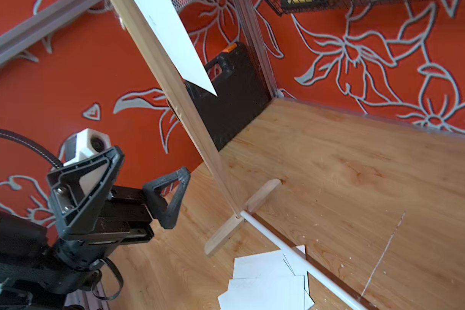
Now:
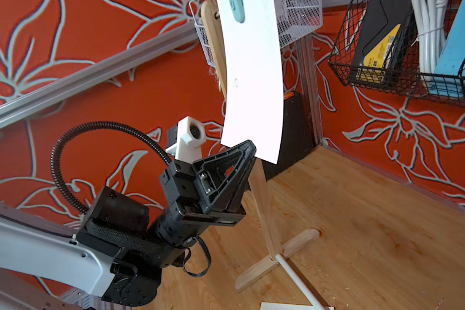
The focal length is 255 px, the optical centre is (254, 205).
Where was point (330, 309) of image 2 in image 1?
[300, 249]
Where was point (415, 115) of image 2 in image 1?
[358, 39]
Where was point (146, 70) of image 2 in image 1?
[64, 39]
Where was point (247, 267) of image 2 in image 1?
[216, 229]
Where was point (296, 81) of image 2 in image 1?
[238, 32]
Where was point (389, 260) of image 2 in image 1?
[352, 189]
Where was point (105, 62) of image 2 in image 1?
[9, 33]
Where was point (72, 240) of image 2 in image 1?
moved
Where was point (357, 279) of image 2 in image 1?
[324, 214]
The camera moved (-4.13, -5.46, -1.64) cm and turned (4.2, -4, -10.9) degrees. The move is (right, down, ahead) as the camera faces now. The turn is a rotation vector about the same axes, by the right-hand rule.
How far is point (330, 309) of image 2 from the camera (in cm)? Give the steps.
Match in image 1: (300, 249)
Lens distortion: small, but non-square pixels can throw off triangulation
Depth by eye ≈ 47.1 cm
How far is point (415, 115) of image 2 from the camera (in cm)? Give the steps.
Match in image 1: (358, 39)
Lens distortion: small, but non-square pixels can throw off triangulation
Depth by eye ≈ 57.1 cm
